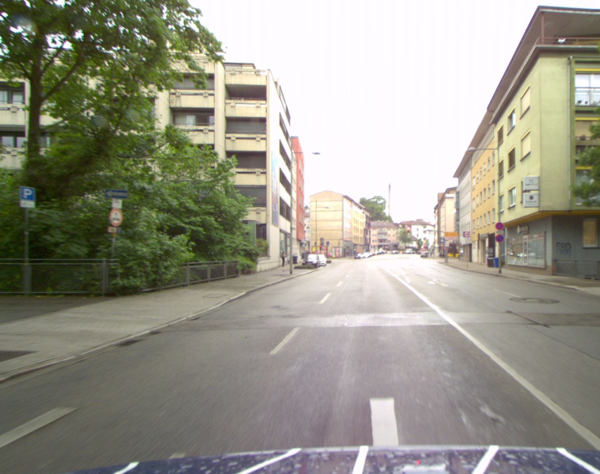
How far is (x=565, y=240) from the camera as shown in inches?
811

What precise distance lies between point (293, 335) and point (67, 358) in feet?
12.6

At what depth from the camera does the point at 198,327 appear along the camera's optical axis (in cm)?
972

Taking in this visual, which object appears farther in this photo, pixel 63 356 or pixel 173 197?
pixel 173 197

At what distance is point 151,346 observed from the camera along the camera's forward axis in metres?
7.94

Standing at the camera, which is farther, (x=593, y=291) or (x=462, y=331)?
(x=593, y=291)

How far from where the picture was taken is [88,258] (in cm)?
1597

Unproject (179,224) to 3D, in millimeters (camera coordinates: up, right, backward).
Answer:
(587, -5641, -20415)

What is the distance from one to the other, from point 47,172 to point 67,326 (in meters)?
7.66

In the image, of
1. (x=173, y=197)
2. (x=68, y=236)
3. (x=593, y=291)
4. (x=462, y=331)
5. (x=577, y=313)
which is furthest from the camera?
(x=173, y=197)

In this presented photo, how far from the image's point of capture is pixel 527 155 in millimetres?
23095

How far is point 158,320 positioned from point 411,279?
14093 millimetres

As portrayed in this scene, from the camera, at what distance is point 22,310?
39.0 ft

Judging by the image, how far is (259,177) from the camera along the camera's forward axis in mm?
35971

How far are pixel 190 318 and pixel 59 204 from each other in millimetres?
7639

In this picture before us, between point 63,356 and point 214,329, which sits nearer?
point 63,356

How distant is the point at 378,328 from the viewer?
318 inches

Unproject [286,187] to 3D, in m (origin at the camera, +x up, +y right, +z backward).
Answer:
(5.77, -1.07, -46.85)

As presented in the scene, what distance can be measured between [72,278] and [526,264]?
2675cm

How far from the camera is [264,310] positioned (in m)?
11.9

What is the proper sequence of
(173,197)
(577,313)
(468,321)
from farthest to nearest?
(173,197)
(577,313)
(468,321)

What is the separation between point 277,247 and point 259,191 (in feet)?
19.6

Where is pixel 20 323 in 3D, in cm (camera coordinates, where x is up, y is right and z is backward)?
(-206, -633, -1016)
